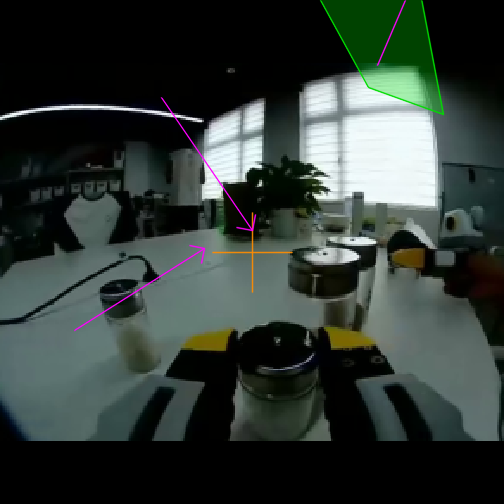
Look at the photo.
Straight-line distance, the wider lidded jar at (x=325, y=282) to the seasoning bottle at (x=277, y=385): 7.3 cm.
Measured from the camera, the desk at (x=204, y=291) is 39.1 cm away.
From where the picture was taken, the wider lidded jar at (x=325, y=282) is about 13.0 cm away.
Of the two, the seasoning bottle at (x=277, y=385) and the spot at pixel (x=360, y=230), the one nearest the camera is the seasoning bottle at (x=277, y=385).
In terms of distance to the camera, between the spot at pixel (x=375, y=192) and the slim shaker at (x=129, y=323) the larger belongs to the spot at pixel (x=375, y=192).
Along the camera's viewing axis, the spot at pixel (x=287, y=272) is 48.8 cm out.
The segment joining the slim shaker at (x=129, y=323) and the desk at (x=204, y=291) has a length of 23.0 cm.
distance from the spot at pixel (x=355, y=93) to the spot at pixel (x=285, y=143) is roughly 124.9 cm
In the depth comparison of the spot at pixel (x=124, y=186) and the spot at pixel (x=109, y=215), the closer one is the spot at pixel (x=109, y=215).
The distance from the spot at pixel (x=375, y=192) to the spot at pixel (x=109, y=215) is 245.6 cm.
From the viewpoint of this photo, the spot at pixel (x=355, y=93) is 180.3 cm away.
